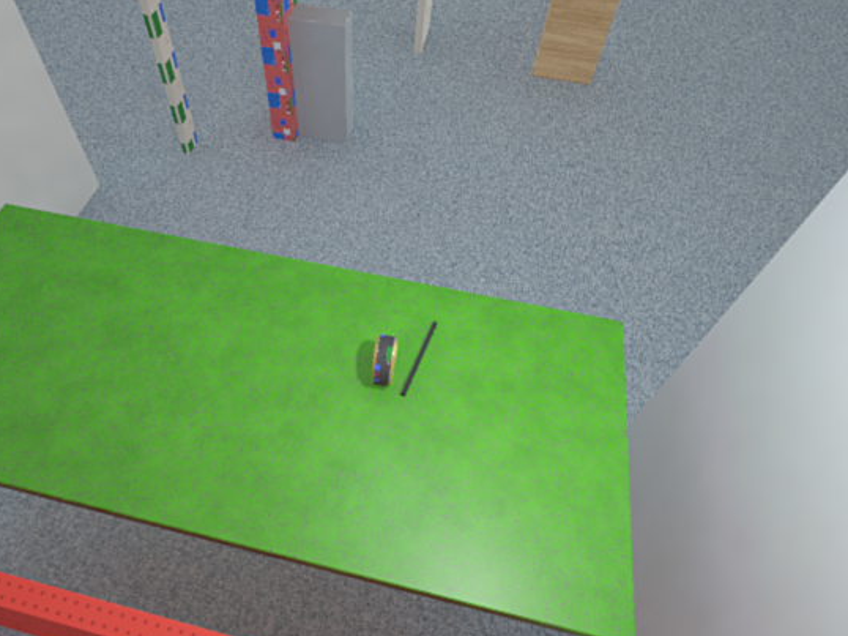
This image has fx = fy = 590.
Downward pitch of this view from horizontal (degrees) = 55
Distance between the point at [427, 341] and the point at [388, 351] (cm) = 12.5
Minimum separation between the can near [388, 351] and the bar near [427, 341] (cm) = 2.0
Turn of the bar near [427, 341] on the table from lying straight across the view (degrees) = 69
